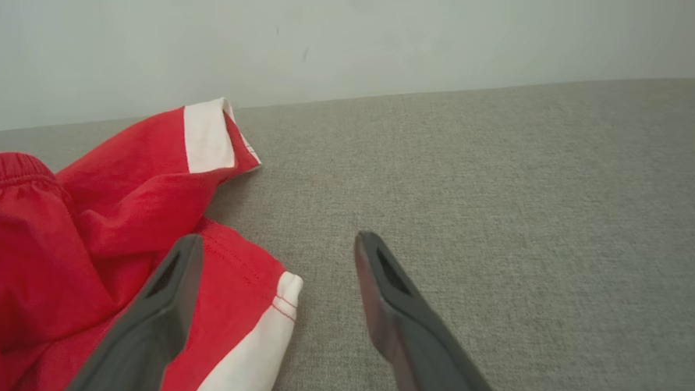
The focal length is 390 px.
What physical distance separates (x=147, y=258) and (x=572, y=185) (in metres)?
0.253

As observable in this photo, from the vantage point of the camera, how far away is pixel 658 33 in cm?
46.8

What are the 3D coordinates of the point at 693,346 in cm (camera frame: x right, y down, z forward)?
(14.3, 6.3, 17.1)

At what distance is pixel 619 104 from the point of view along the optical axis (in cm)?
33.6

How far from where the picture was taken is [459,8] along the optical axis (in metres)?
0.461

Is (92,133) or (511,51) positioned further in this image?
(511,51)

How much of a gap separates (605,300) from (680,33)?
44.1 centimetres

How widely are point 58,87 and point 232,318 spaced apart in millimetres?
582

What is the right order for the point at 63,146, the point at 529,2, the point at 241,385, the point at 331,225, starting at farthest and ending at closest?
1. the point at 529,2
2. the point at 63,146
3. the point at 331,225
4. the point at 241,385

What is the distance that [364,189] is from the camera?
0.255 metres

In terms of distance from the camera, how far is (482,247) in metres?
0.215

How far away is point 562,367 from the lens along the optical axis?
0.545ft

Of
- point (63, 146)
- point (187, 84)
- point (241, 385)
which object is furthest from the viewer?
point (187, 84)

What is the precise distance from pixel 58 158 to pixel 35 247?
21.1 cm

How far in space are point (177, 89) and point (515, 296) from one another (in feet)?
1.674

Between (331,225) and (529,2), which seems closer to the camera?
(331,225)

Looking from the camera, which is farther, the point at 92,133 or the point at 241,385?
the point at 92,133

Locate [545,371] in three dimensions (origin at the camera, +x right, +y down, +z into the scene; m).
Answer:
(0.080, 0.072, 0.165)

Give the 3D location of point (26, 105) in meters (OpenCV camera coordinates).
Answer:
(-0.521, -0.149, 0.551)

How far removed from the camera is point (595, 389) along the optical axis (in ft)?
0.522

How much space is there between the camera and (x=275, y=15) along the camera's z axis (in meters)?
0.469

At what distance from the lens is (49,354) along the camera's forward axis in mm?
161

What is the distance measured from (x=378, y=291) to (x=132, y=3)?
539mm
